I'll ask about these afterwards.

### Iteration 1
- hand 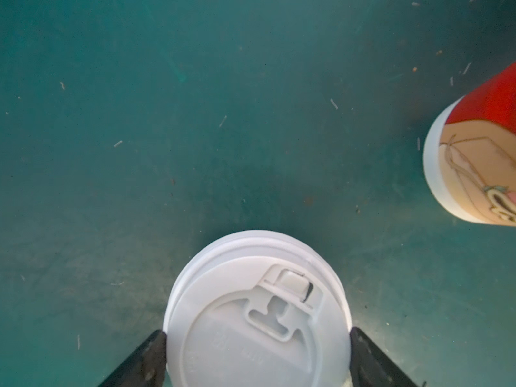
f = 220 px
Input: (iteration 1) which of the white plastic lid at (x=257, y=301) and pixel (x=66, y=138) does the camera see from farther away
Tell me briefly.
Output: Pixel (x=66, y=138) is further.

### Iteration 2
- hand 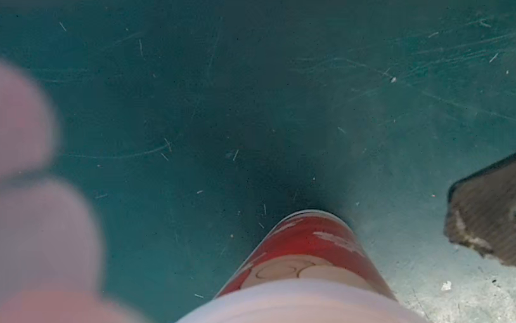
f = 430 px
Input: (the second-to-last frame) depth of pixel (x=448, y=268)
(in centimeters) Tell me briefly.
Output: Its depth is about 10.5 centimetres.
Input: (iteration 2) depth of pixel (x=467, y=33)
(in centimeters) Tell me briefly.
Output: 22.7 centimetres.

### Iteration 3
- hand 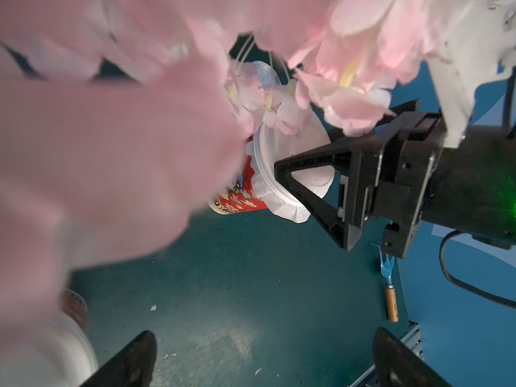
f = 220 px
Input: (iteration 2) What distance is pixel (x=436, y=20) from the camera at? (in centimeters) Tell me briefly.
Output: Its depth is about 22.9 centimetres.

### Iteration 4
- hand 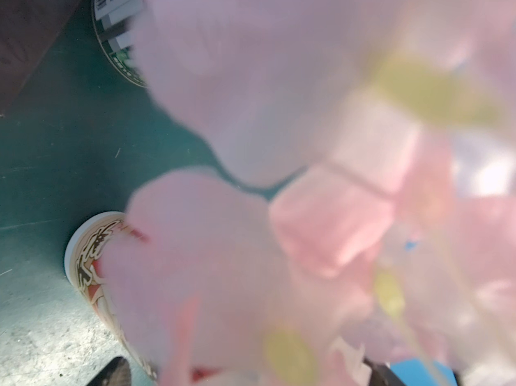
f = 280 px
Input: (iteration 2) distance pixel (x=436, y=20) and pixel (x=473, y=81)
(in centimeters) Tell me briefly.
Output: Around 3.6 centimetres.
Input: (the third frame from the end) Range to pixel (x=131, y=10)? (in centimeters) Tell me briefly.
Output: It's roughly 25.1 centimetres from the lens.
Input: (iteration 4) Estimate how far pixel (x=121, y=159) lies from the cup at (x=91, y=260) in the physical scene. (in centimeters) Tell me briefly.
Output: Looks like 7.0 centimetres.
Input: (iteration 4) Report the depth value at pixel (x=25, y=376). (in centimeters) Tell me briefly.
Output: Approximately 16.1 centimetres.
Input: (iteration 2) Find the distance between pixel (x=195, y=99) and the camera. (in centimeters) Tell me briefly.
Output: Roughly 25.1 centimetres.
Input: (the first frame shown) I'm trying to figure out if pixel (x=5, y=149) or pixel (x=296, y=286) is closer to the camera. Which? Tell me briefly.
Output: The closer one is pixel (x=296, y=286).
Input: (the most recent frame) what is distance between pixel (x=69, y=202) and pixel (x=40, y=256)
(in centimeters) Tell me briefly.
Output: It comes to 3.4 centimetres.
